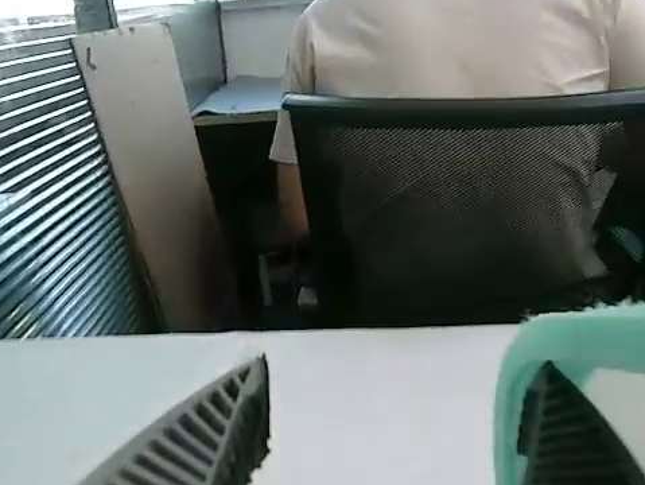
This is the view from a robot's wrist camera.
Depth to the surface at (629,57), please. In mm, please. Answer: 755 mm.
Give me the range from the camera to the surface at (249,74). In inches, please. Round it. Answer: 79 in.
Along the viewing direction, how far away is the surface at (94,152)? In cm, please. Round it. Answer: 107 cm.
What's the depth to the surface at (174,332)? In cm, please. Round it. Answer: 117 cm.
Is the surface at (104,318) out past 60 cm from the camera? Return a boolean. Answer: True
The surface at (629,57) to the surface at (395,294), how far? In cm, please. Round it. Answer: 40 cm.
